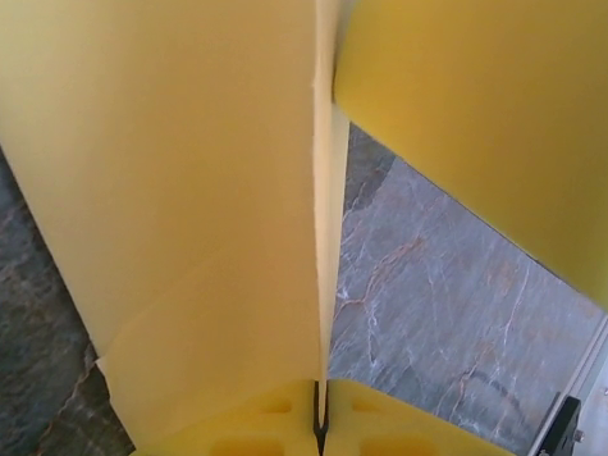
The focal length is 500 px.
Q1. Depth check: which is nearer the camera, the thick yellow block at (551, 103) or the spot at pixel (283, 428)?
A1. The thick yellow block at (551, 103), it seems.

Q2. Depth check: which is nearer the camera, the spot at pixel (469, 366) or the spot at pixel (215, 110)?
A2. The spot at pixel (215, 110), it seems.

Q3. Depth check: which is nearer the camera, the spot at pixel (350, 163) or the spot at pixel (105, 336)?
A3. The spot at pixel (105, 336), it seems.

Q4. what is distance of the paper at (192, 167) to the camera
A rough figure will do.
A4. Close to 0.08 m.

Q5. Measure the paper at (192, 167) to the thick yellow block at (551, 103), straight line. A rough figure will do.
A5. About 0.05 m, straight-line.

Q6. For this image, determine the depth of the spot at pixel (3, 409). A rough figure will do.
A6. Maybe 0.07 m.

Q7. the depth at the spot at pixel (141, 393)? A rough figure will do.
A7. Looks like 0.08 m.

